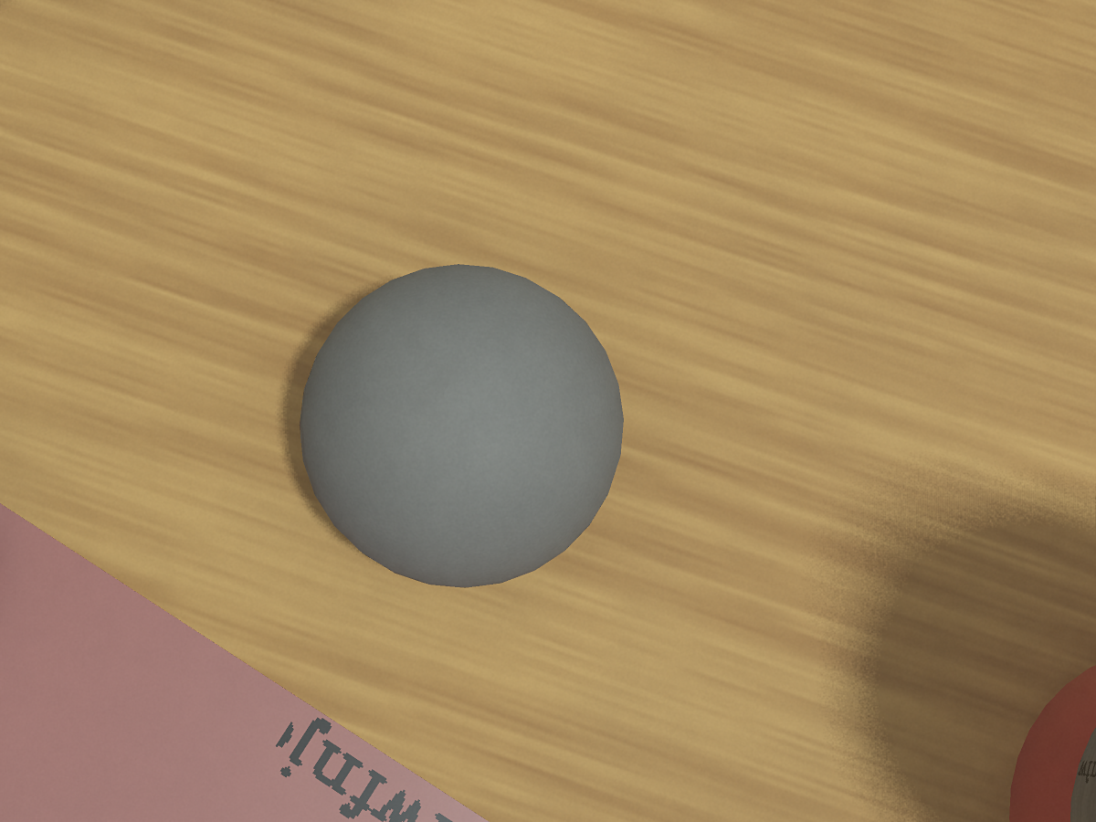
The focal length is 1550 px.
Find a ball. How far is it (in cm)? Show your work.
Position in the image: (461, 426)
Opposite edges: (324, 343), (598, 508)
Apparent span = √((598 - 324)² + (508 - 343)²) = 320 px
True span ≈ 6.4 cm
Distance from the camera = focal length · true span / apparent span = 1550 · 6.4 / 320 = 31.0 cm
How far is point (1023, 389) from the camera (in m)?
0.357
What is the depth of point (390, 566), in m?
0.310
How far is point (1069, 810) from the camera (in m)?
0.301
